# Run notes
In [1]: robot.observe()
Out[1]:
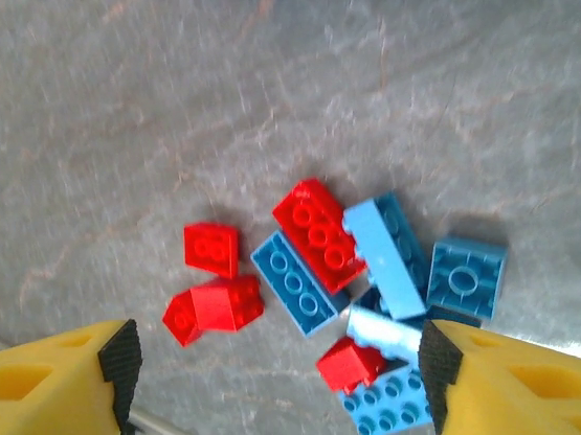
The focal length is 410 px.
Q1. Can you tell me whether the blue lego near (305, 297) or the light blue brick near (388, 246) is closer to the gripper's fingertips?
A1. The light blue brick.

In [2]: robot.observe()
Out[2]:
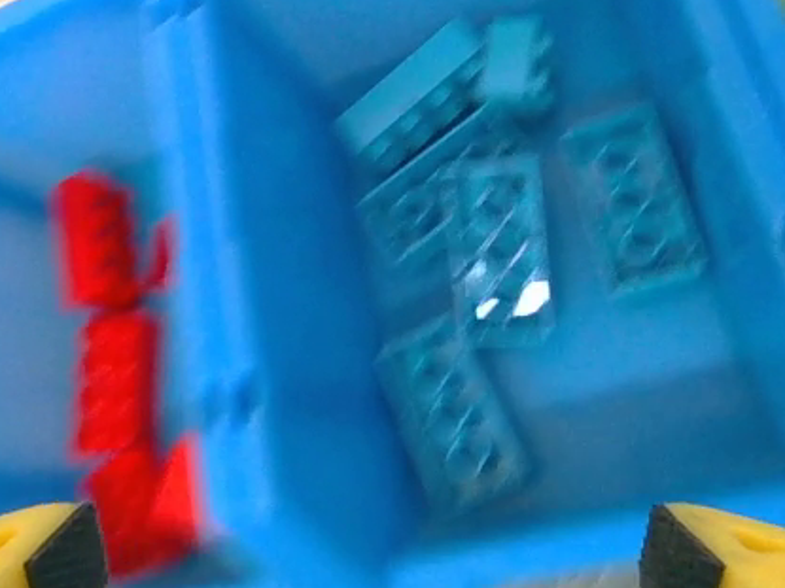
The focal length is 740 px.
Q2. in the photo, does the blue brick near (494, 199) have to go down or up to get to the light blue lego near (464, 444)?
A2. Down.

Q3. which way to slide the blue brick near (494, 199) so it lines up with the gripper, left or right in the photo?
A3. Left.

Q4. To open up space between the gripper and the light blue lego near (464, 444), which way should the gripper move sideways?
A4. Left.

